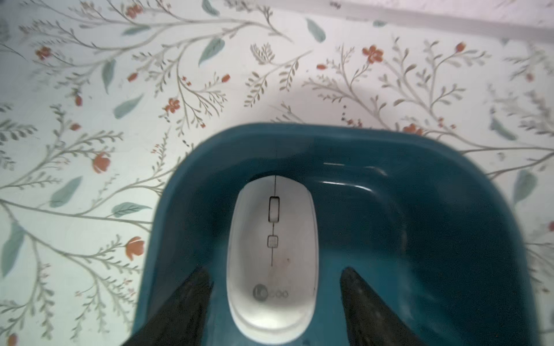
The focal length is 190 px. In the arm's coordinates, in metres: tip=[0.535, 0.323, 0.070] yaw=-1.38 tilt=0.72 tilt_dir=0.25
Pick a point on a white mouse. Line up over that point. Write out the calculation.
White mouse: at (274, 248)
Spot straight below the gripper: (277, 268)
Offset right in the picture ≈ -0.002 m
Offset up in the picture ≈ 0.012 m
Picture right, in the arm's axes = (cos(yaw), sin(yaw)) = (cos(-1.38), sin(-1.38)) = (0.190, -0.982)
Picture up, in the arm's axes = (-sin(yaw), cos(yaw)) = (0.982, 0.190)
Move = offset right × picture right + offset up × picture up = -0.002 × (0.190, -0.982) + 0.012 × (0.982, 0.190) = (0.011, 0.004) m
Target = tip + move = (0.535, 0.323) + (0.011, 0.004) = (0.546, 0.327) m
Length of the move = √(0.011² + 0.004²) = 0.012 m
Lined up to begin with (within 0.02 m)? 0.012 < 0.02, so yes
